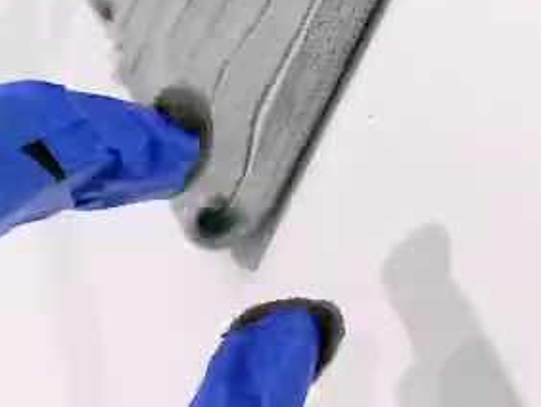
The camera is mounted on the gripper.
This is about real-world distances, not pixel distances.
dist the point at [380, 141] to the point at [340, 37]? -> 2.8 centimetres.
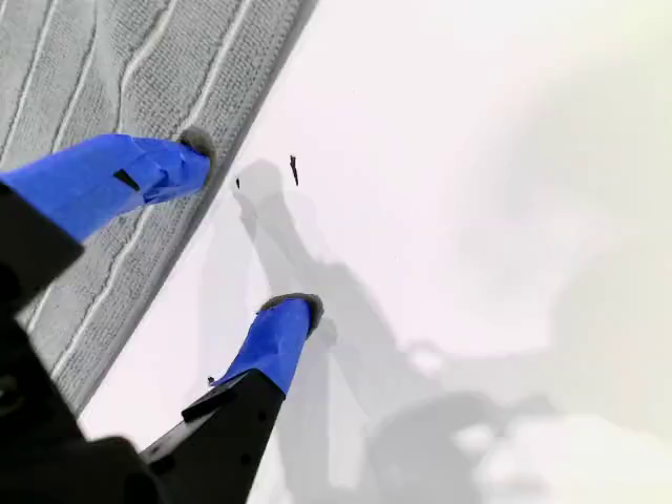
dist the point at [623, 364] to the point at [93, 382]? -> 21.2 centimetres.
